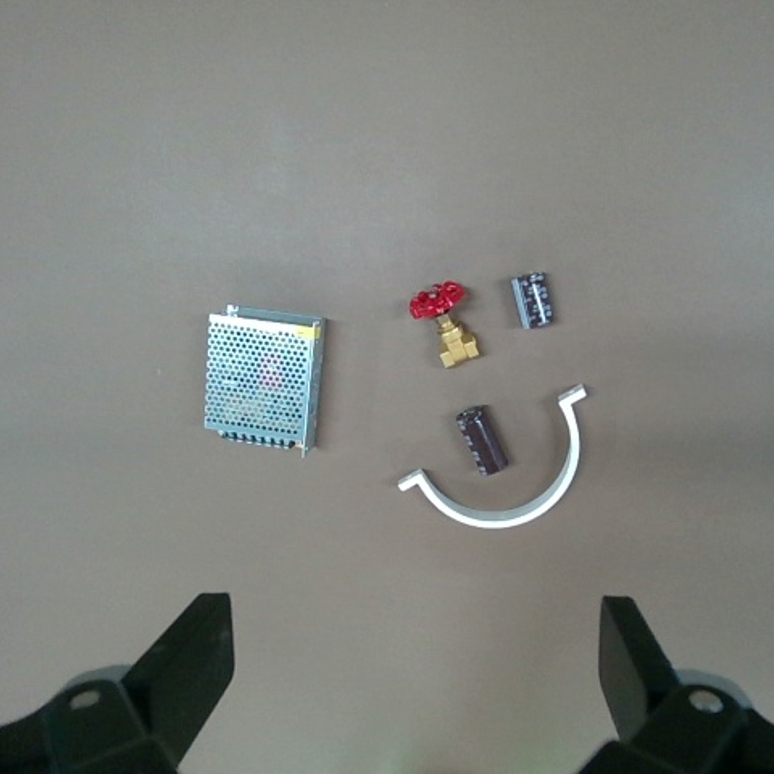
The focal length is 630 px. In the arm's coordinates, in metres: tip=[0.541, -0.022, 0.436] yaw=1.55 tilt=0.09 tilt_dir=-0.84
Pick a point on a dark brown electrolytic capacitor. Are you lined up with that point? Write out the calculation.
Dark brown electrolytic capacitor: at (473, 420)
Going straight down, the gripper lands at: (476, 388)
Offset right in the picture ~ -0.003 m
Offset up in the picture ~ -0.028 m
Picture right, in the arm's axes = (cos(yaw), sin(yaw)) = (cos(1.55), sin(1.55)) = (0.021, 1.000)
Picture up, in the arm's axes = (-sin(yaw), cos(yaw)) = (-1.000, 0.021)
Move = offset right * picture right + offset up * picture up = -0.003 * (0.021, 1.000) + (-0.028) * (-1.000, 0.021) = (0.028, -0.004) m
Goal = tip + move = (0.541, -0.022) + (0.028, -0.004) = (0.569, -0.026) m
Distance to move = sqrt(0.028**2 + (-0.004)**2) = 0.028 m
Lined up (within 0.02 m)? 0.028 >= 0.02, so no
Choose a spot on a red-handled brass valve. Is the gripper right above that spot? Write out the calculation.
Red-handled brass valve: at (458, 345)
Going straight down, the gripper lands at: (476, 388)
Offset right in the picture ~ -0.015 m
Offset up in the picture ~ 0.043 m
Picture right, in the arm's axes = (cos(yaw), sin(yaw)) = (cos(1.55), sin(1.55)) = (0.021, 1.000)
Picture up, in the arm's axes = (-sin(yaw), cos(yaw)) = (-1.000, 0.021)
Move = offset right * picture right + offset up * picture up = -0.015 * (0.021, 1.000) + 0.043 * (-1.000, 0.021) = (-0.043, -0.014) m
Goal = tip + move = (0.541, -0.022) + (-0.043, -0.014) = (0.498, -0.036) m
Distance to move = sqrt((-0.043)**2 + (-0.014)**2) = 0.045 m
Lined up (within 0.02 m)? 0.045 >= 0.02, so no
